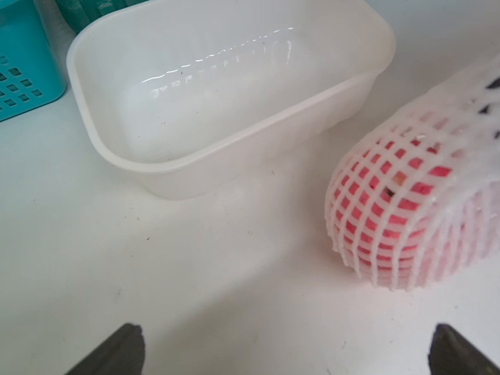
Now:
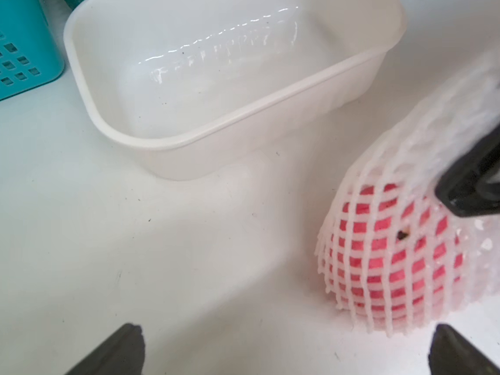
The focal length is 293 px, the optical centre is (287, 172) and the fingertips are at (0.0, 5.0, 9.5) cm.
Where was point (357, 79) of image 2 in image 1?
[350, 99]
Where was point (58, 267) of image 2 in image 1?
[58, 284]
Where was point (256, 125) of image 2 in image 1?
[252, 147]
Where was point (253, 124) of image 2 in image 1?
[249, 146]
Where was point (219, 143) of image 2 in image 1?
[215, 165]
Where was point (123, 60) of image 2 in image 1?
[123, 82]
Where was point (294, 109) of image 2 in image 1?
[288, 131]
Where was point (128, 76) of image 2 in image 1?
[128, 97]
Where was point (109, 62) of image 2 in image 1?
[109, 84]
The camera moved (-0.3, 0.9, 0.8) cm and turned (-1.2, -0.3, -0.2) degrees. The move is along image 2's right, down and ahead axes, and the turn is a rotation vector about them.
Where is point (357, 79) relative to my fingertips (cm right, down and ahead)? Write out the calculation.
Same point in image 1: (350, 99)
Lens distortion: small, but non-square pixels can throw off triangulation
Depth ≈ 23.6 cm
Right of the camera ≈ 5.6 cm
Down from the camera ≈ -7.0 cm
Offset = (right, down, depth) - fingertips = (5.6, -7.0, 23.6) - (0.0, 5.0, 9.5) = (5.6, -12.0, 14.1) cm
Between the fingers? no
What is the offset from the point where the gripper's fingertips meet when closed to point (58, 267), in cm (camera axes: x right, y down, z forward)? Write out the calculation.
Same point in image 1: (58, 284)
Lens distortion: small, but non-square pixels can throw off triangulation
Depth ≈ 19.5 cm
Right of the camera ≈ -15.3 cm
Down from the camera ≈ 6.0 cm
Offset = (right, down, depth) - fingertips = (-15.3, 6.0, 19.5) - (0.0, 5.0, 9.5) = (-15.3, 1.0, 10.0) cm
Between the fingers? no
